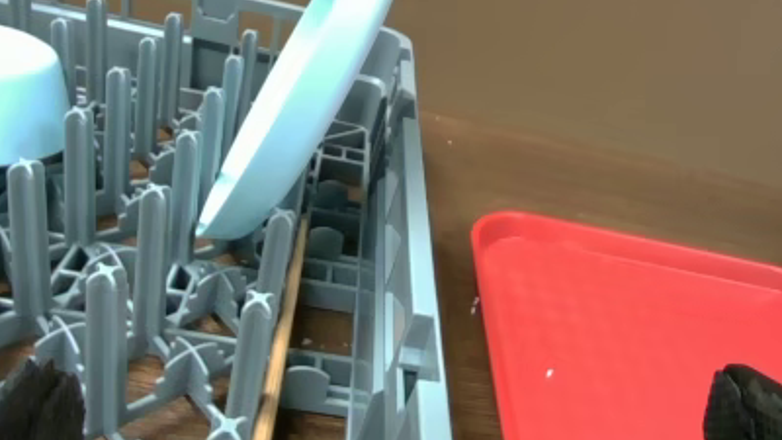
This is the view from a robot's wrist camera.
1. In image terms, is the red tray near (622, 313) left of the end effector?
No
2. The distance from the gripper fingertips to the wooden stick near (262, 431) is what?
0.153 m
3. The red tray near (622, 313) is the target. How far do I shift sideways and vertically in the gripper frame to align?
Right: 0.147 m and down: 0.188 m
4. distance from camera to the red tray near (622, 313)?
0.411 m
